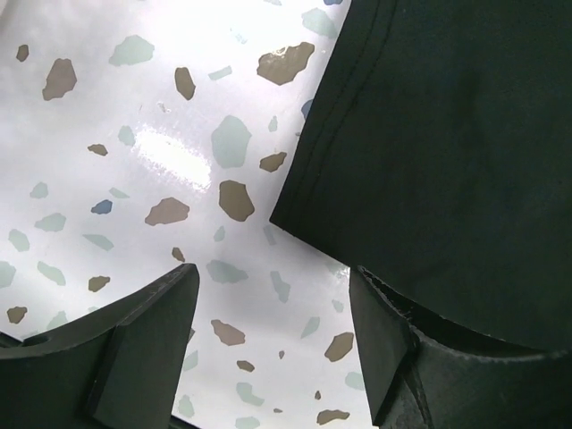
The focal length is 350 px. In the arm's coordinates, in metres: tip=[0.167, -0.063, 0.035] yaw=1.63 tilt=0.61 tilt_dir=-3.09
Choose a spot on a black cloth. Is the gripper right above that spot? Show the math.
Black cloth: pixel (430, 179)
Going straight down, the gripper lands at: (274, 253)
Error right in the image ≈ 0.074 m
Error up in the image ≈ 0.039 m
Image right, in the arm's axes = (cos(yaw), sin(yaw)) = (cos(1.63), sin(1.63)) = (-0.059, 0.998)
Image up, in the arm's axes = (-sin(yaw), cos(yaw)) = (-0.998, -0.059)
Move = error right × image right + error up × image up = 0.074 × (-0.059, 0.998) + 0.039 × (-0.998, -0.059) = (-0.043, 0.072) m
New position = tip + move = (0.167, -0.063) + (-0.043, 0.072) = (0.124, 0.009) m
Distance to move = √((-0.043)² + 0.072²) = 0.084 m
Lined up (within 0.02 m)? 0.084 ≥ 0.02, so no
